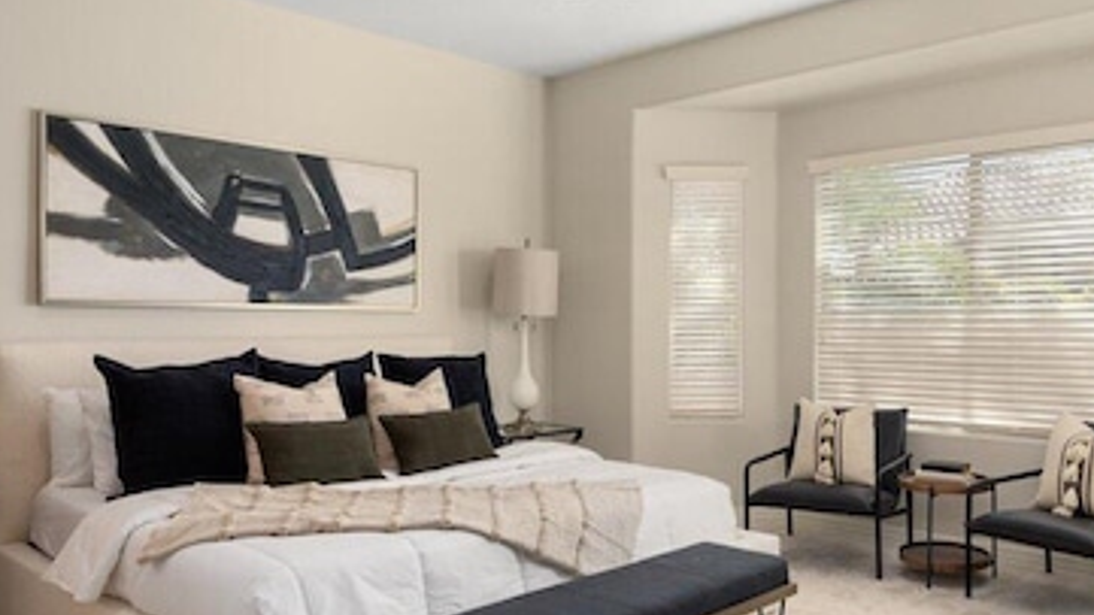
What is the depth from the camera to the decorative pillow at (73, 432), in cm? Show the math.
Edge pixels: (68, 388), (71, 487)
Actual size across the view: about 40.3 cm
Size in the image = sqrt((71 - 68)^2 + (487 - 388)^2) = 99 px
Focal length: about 980 px
Distance from the camera = focal length * actual size / size in the image = 980 * 40.3 / 99 = 398.9 cm
